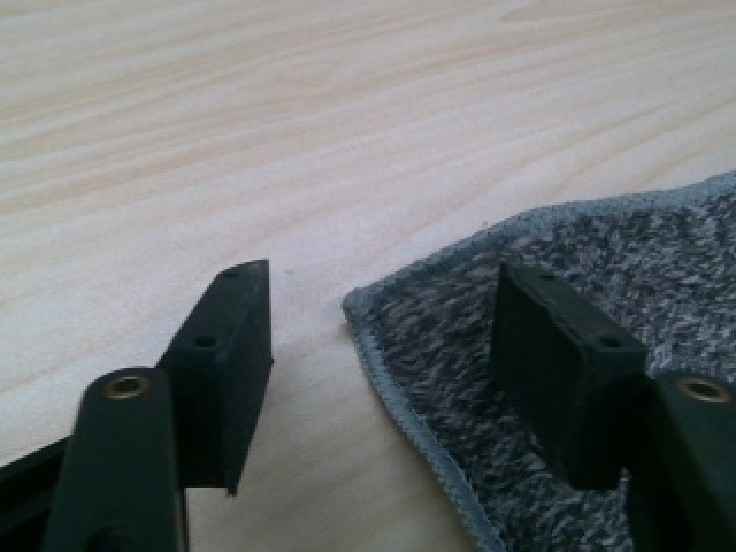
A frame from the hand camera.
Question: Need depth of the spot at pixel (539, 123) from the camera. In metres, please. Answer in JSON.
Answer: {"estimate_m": 0.160}

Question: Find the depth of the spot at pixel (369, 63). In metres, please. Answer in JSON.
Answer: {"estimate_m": 0.166}

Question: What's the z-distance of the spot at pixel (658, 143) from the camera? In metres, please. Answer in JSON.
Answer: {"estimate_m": 0.160}

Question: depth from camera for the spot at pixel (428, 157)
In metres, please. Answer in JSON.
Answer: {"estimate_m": 0.149}

